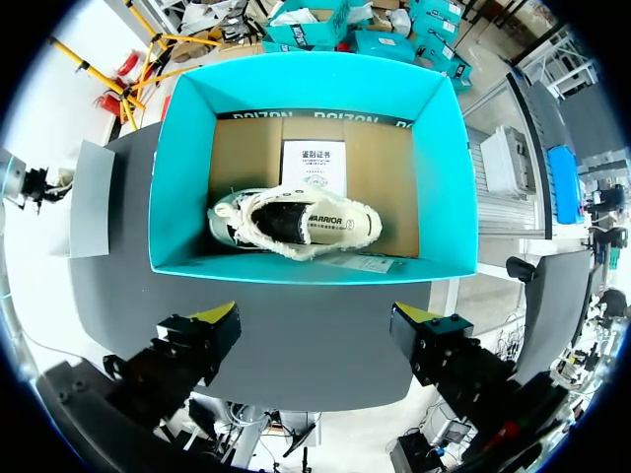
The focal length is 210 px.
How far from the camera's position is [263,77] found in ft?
0.771

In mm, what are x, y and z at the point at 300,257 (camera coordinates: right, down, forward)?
(-21, 26, 241)

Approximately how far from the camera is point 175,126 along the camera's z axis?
213 millimetres

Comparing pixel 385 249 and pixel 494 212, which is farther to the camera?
pixel 494 212

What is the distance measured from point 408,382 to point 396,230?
360mm

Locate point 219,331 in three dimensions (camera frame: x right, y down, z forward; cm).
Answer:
(-4.7, 4.6, 8.4)

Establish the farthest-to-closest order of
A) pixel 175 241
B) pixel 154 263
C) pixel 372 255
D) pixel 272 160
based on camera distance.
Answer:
pixel 272 160 > pixel 372 255 > pixel 175 241 > pixel 154 263

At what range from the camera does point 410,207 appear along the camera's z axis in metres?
0.346

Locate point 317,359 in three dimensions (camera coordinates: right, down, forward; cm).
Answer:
(0.0, 24.2, 35.2)

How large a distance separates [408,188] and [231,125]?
1.172 feet

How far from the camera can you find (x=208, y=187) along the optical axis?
340 millimetres

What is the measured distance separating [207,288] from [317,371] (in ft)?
0.898

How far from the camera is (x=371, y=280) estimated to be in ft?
0.634

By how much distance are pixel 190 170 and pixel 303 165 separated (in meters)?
0.192

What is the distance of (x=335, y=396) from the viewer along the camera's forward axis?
355 mm

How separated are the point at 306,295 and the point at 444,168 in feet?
1.006

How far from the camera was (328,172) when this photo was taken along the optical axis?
347mm

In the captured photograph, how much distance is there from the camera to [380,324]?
0.353 meters

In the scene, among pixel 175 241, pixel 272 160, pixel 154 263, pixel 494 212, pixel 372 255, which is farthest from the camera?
pixel 494 212

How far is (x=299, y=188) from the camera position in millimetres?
250

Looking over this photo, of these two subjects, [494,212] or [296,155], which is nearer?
[296,155]

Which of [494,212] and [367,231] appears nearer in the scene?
[367,231]

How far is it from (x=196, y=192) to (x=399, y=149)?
37.0cm
